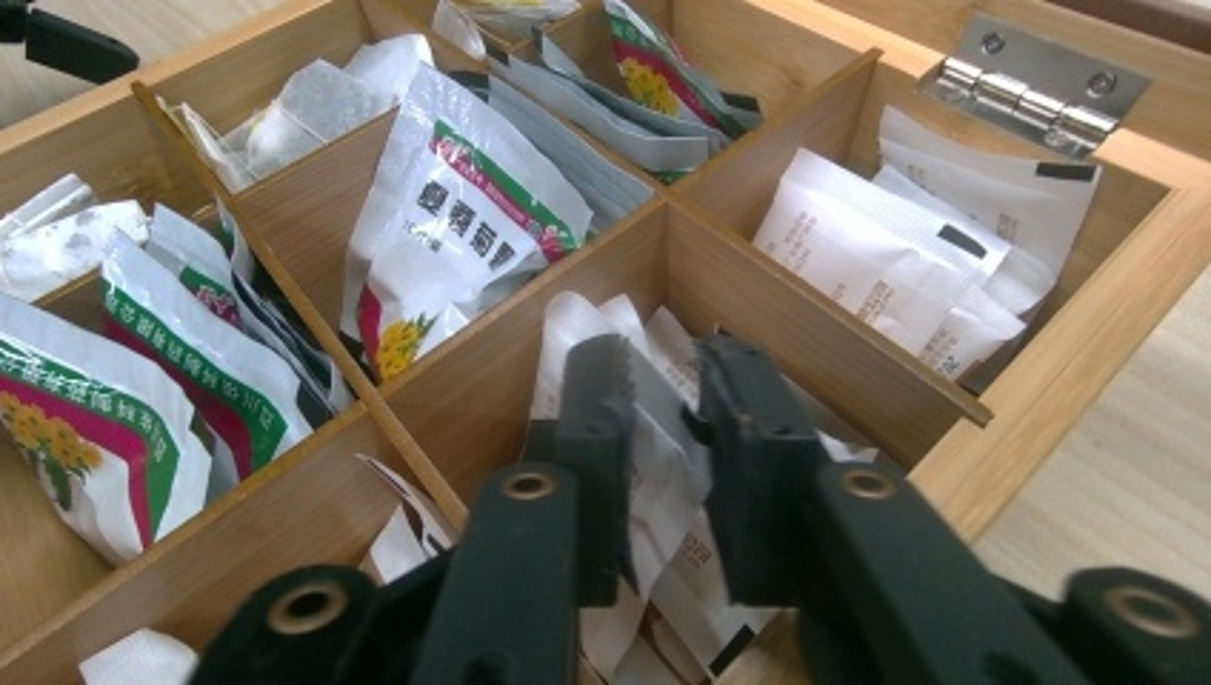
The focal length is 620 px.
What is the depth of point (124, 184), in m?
0.180
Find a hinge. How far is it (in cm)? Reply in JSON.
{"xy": [1052, 92], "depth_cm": 13.4}
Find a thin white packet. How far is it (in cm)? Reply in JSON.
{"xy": [52, 252], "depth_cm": 14.0}
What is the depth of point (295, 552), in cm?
11.3
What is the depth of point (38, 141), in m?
0.162
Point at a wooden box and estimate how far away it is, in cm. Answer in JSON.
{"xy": [829, 64], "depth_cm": 15.8}
